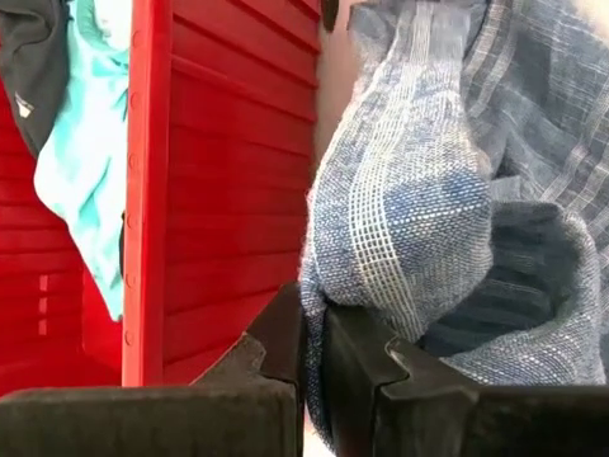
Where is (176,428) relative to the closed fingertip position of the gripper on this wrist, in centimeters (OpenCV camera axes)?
(-1.2, -0.3, -7.5)

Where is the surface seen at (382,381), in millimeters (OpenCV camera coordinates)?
(11, 22, 60)

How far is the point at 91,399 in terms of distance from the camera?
34 millimetres

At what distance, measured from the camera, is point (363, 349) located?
7.0 cm

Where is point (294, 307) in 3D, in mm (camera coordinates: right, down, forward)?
(-2, 17, 89)

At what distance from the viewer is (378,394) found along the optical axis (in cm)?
5.8

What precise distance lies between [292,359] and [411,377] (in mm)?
18

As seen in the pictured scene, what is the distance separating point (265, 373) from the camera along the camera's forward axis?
0.061 m

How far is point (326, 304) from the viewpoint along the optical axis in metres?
0.091

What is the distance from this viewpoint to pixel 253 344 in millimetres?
71

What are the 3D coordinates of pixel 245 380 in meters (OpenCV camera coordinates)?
(-0.009, 0.022, 0.059)

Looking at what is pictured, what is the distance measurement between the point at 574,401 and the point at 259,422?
0.089 feet

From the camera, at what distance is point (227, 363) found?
0.210 feet

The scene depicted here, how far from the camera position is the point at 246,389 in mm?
36

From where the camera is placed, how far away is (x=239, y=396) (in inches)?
1.37

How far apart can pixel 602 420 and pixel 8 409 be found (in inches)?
2.04

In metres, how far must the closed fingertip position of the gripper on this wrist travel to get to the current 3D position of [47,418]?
0.080

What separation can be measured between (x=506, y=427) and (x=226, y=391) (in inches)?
0.98
